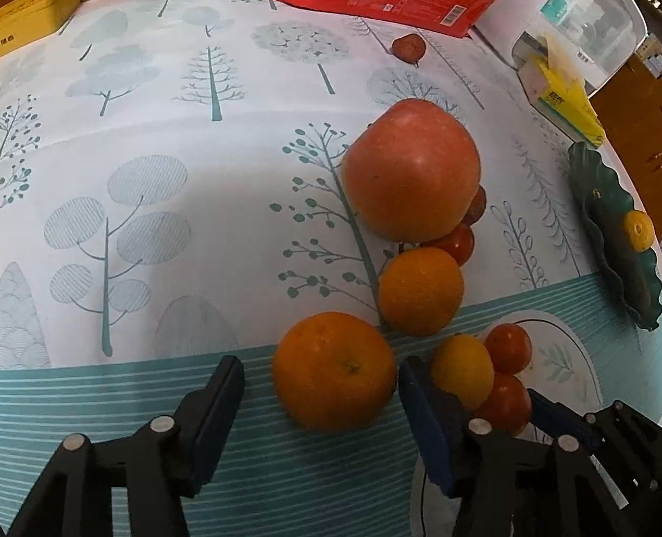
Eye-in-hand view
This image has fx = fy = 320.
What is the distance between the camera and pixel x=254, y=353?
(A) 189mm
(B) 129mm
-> B
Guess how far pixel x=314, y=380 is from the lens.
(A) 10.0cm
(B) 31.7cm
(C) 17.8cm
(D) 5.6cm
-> A
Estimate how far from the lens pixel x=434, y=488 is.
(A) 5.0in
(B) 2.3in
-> A
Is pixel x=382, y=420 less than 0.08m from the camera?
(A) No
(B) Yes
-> A
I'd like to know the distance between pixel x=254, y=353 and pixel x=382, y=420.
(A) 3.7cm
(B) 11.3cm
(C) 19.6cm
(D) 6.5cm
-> D
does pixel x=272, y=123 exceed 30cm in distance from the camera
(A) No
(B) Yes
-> A
